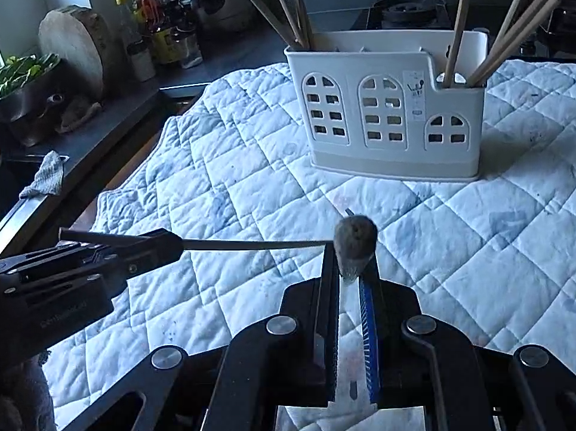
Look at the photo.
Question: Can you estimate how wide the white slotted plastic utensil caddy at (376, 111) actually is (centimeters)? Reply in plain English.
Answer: For the white slotted plastic utensil caddy at (376, 111), the width is 18.5 centimeters.

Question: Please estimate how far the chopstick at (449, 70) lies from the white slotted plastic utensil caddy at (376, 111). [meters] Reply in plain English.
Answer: Straight-line distance, the chopstick at (449, 70) to the white slotted plastic utensil caddy at (376, 111): 0.082 meters.

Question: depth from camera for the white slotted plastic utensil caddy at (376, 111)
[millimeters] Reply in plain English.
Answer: Along the camera's viewing axis, the white slotted plastic utensil caddy at (376, 111) is 351 millimeters out.

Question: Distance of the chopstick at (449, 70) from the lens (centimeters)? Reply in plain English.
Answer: In camera coordinates, the chopstick at (449, 70) has a depth of 30.6 centimeters.

